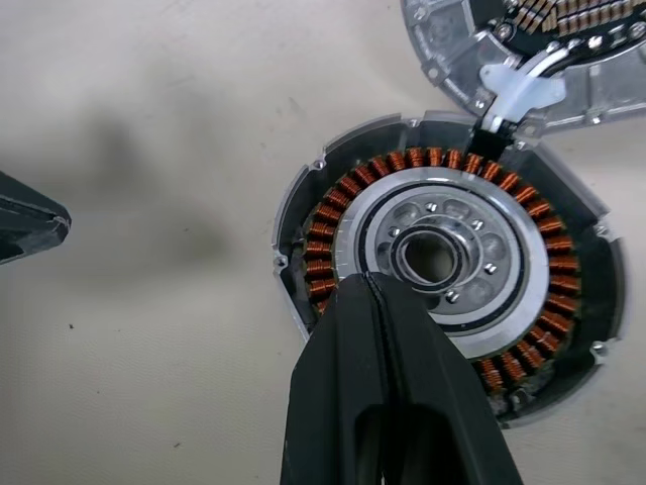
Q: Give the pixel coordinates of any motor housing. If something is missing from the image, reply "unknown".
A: <453, 263>
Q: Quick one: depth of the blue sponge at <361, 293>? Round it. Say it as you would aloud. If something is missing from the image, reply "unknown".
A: unknown
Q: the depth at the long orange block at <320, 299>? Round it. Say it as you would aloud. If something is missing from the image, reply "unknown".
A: unknown
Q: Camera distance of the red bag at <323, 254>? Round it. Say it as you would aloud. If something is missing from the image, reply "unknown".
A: unknown
